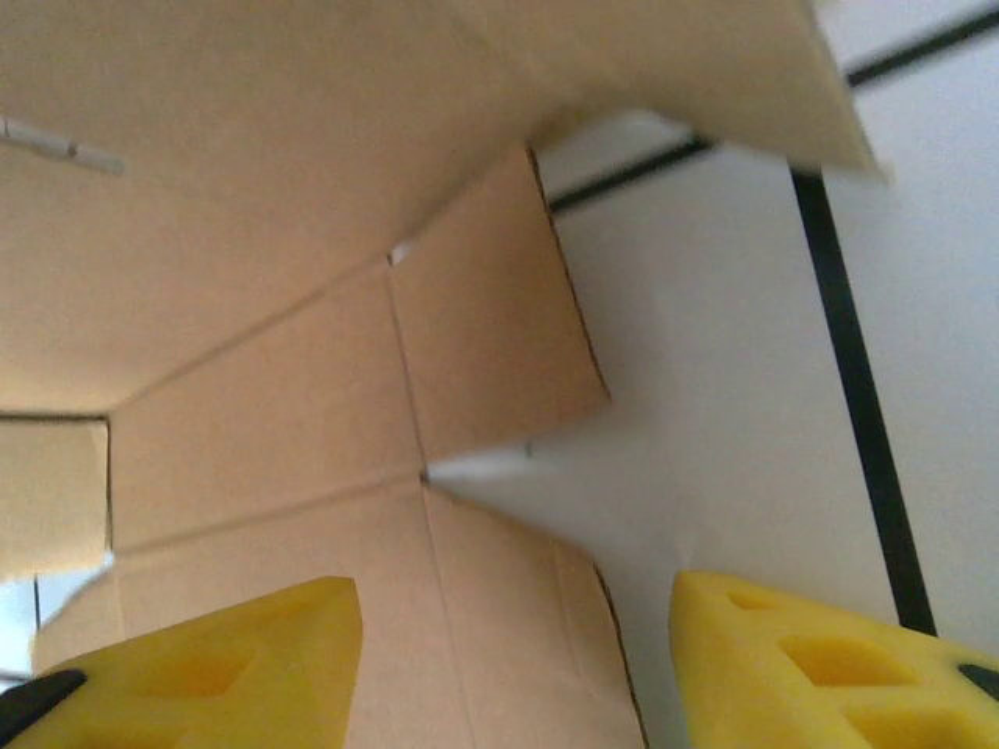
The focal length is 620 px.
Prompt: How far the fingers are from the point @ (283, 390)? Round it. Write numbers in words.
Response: Nine centimetres

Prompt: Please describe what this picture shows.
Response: Two yellow gripper fingers extend into the view in front of an open brown cardboard box with spread flaps, which rests against a pale surface marked with black lines.

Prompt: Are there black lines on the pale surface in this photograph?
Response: Yes, there are.

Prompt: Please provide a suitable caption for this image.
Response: A robotic gripper faces an open cardboard box.

